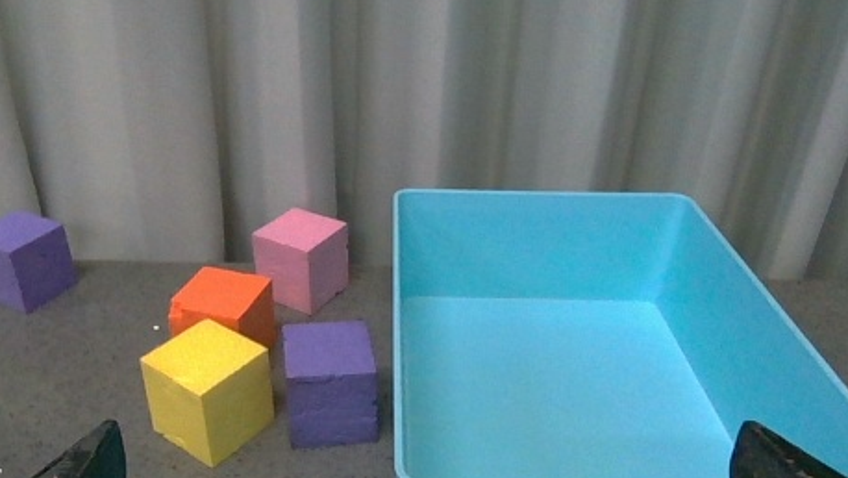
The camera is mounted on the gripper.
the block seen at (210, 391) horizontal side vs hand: left
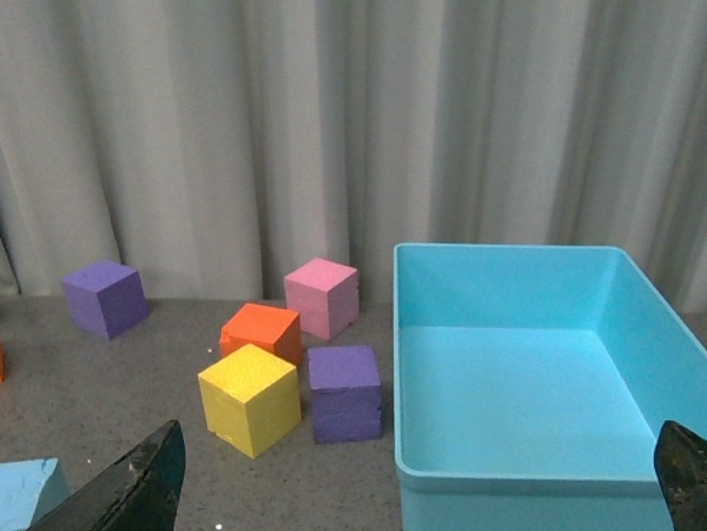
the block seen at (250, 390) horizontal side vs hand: left
